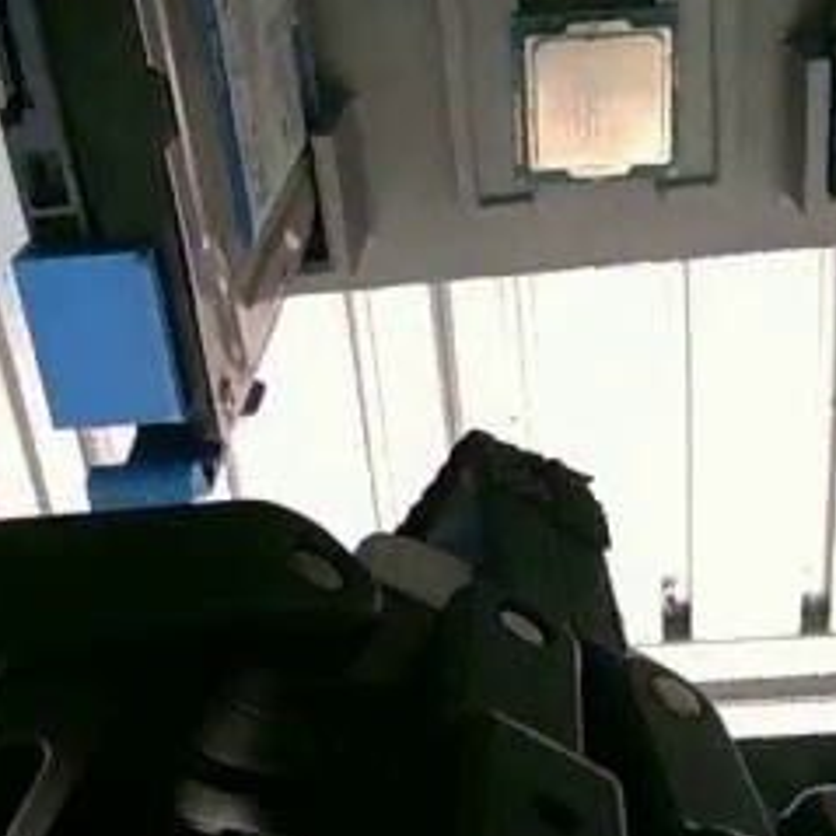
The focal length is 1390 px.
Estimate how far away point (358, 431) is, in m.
0.381
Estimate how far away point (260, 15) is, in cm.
25.9
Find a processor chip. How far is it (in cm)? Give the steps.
Pixel: (603, 71)
Edge pixels: (598, 19), (598, 176)
Size in pixels = 176 − 19 = 157 px
Physical size ≈ 3.4 cm
Distance from the camera = focal length × physical size / size in pixels = 1390 × 3.4 / 157 = 30.1 cm
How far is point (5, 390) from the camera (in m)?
0.380
